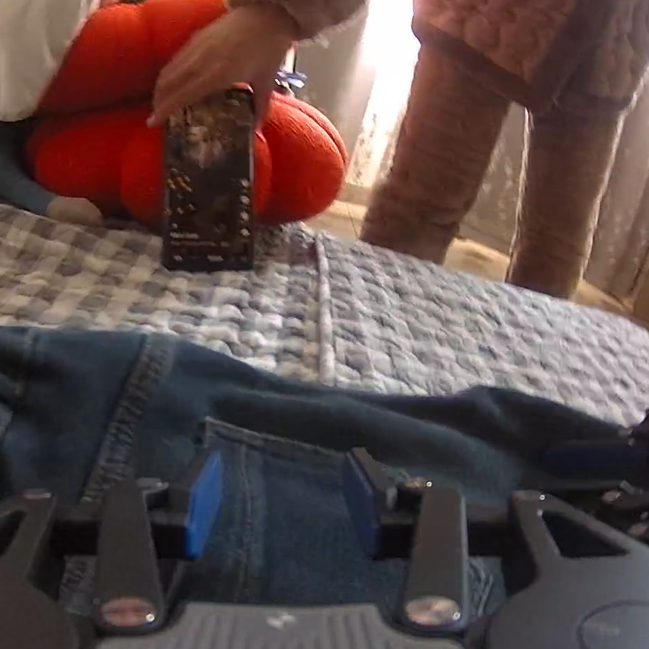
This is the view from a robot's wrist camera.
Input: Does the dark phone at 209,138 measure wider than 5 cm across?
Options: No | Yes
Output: Yes
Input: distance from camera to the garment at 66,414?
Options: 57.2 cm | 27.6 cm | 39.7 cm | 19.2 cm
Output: 19.2 cm
